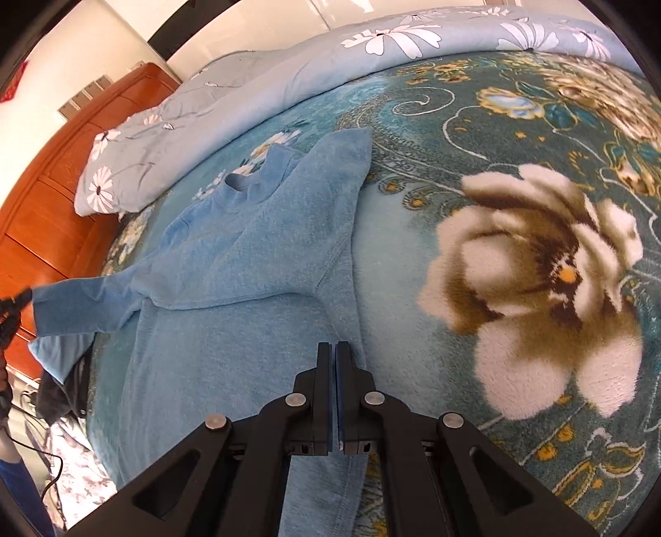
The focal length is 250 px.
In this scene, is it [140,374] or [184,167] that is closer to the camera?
[140,374]

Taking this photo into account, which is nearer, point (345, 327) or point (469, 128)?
point (345, 327)

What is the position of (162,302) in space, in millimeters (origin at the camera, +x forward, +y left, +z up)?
(238, 186, -23)

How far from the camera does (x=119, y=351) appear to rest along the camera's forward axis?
27.5cm

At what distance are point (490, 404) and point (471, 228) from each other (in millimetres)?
94

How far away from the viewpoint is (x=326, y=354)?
0.355ft

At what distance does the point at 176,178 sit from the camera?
515 mm

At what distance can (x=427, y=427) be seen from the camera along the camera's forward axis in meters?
0.068

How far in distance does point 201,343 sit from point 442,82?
392 mm

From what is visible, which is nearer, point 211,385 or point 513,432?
point 513,432

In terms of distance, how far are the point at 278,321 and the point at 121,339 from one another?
0.324 metres

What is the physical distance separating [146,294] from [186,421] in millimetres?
188

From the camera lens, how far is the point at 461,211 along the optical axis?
5.28 inches

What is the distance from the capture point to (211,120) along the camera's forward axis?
1.602 feet

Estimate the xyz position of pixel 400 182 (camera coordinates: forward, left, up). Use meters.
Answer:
(0.171, -0.052, 0.073)

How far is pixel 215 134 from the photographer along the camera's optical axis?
17.17 inches

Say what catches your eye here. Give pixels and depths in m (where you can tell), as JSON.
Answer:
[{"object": "sweater", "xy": [248, 256], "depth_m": 0.184}, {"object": "headboard", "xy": [54, 215]}, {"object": "pillow", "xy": [124, 165]}]

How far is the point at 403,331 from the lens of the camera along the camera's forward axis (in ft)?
0.394
